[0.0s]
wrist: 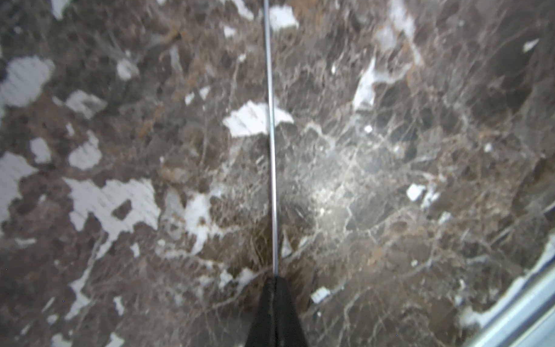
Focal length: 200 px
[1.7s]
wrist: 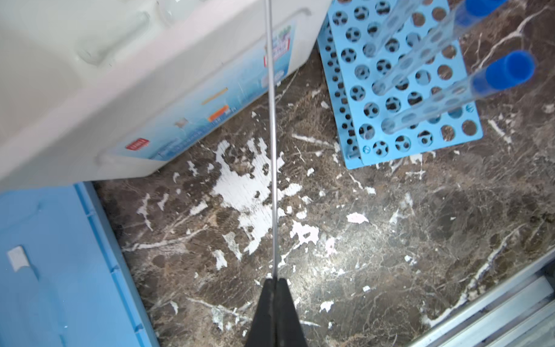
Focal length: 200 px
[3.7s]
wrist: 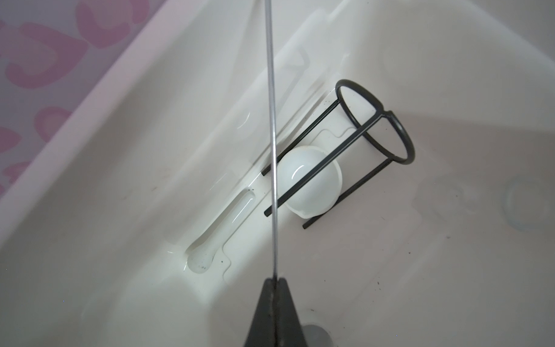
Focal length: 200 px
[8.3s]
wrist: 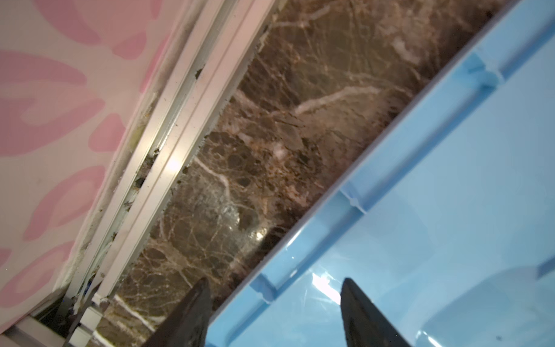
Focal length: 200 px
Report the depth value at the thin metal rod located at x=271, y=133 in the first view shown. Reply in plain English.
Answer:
The thin metal rod located at x=271, y=133 in the first view shown sits about 87 mm away.
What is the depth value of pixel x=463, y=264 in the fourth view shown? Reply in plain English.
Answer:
Approximately 110 mm.
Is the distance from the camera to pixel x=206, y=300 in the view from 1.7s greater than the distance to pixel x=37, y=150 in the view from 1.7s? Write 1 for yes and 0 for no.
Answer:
1
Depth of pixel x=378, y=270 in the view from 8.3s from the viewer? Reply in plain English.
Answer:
Its depth is about 115 mm.
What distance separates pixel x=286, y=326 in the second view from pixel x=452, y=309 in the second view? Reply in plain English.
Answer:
314 mm or so.
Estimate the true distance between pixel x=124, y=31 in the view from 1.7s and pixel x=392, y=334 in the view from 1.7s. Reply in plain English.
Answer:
Roughly 510 mm.
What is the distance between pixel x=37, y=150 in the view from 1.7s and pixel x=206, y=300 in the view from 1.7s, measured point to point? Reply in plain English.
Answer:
About 232 mm.
